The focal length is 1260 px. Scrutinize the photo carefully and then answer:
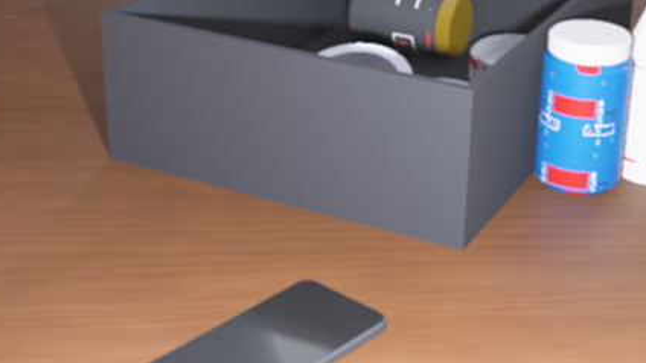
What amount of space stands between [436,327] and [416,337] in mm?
18

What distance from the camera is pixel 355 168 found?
89.3 cm

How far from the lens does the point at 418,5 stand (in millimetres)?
1170

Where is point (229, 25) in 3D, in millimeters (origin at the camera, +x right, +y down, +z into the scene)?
(-81, -135, 1100)

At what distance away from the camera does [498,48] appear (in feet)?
3.711

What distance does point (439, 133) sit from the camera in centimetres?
84.8

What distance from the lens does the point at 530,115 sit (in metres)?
0.948

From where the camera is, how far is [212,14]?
1.073 meters

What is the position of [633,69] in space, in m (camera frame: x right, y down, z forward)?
(0.236, -0.085, 0.944)

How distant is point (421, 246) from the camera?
881mm

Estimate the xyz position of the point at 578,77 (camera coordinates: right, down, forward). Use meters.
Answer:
(0.186, -0.076, 0.905)

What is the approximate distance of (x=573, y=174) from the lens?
0.939 metres

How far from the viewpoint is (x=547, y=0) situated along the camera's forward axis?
119.4 centimetres
